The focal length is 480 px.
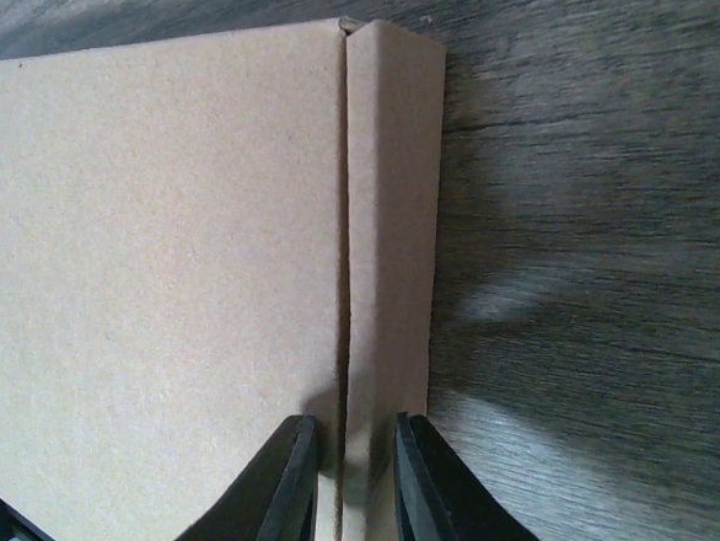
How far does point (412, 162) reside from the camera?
0.085m

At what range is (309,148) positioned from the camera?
78mm

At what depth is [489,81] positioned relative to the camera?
0.295 ft

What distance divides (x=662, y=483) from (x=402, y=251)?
0.066m

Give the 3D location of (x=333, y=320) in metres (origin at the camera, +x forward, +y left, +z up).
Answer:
(0.082, 0.005, -0.009)

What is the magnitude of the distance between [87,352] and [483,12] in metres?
0.124

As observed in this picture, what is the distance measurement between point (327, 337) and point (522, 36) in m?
0.063

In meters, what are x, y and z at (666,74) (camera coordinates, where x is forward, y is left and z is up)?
(0.075, -0.048, 0.031)

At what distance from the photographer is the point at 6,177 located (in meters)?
0.131

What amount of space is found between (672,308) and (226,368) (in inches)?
3.30

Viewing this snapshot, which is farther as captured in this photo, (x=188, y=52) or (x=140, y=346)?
(x=140, y=346)

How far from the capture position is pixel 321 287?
0.082m

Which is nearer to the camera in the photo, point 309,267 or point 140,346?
point 309,267

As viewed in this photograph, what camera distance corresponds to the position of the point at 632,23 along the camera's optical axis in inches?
2.99

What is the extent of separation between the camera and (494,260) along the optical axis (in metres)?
0.098

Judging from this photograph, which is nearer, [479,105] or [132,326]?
[479,105]

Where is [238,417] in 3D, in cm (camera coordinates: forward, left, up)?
(10.0, 2.6, -3.1)

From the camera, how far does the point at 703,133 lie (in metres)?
0.075

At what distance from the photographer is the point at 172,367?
0.108 metres

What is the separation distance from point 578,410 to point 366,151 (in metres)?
0.066
